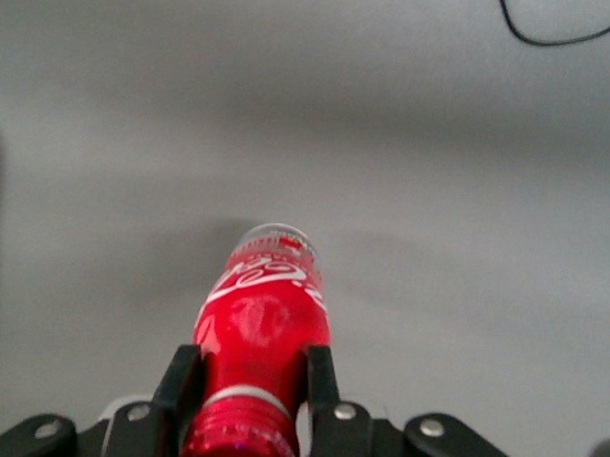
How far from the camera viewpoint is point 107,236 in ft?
1.255

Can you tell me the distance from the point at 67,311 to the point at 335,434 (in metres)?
0.353

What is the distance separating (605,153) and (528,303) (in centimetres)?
12.7

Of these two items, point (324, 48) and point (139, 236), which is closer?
point (324, 48)

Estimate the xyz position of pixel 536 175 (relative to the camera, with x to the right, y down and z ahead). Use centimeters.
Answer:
(17.4, -4.1, 38.0)

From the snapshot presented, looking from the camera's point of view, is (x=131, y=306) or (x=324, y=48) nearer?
(x=324, y=48)

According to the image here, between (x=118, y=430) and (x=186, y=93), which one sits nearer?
(x=118, y=430)

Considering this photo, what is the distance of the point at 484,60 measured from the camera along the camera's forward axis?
1.194 ft

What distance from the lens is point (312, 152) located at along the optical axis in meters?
0.374

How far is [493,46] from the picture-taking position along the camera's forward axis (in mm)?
362

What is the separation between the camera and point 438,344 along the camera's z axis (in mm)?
404

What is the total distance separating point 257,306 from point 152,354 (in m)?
0.278

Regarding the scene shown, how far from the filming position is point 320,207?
382mm

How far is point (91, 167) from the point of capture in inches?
14.65

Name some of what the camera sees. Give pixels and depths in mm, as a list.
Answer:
- bottle (262, 325): 150 mm

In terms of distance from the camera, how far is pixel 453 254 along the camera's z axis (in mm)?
391

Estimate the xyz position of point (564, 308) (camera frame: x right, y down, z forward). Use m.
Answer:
(0.203, 0.062, 0.400)

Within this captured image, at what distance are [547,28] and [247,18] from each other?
0.219 m
